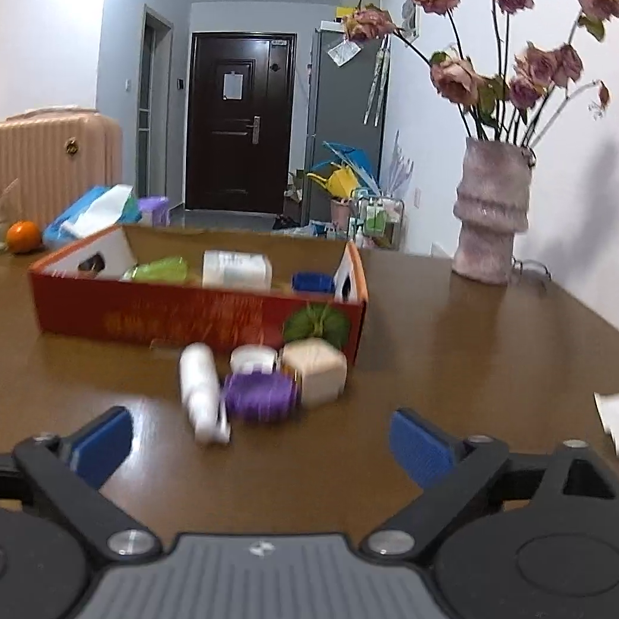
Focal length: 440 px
If an ultrasonic sensor beside the lens pinged both, which echo would return first: the blue cap at (313,283) or the purple spool? The purple spool.
If the blue cap at (313,283) stays put and the white bottle at (203,397) is nudged so they touch, which way is the white bottle at (203,397) nudged, right or left, as the camera sees it? Right.
Splitting the image with a vertical line between the blue cap at (313,283) and the white bottle at (203,397), is the blue cap at (313,283) in the right or left part? Right.
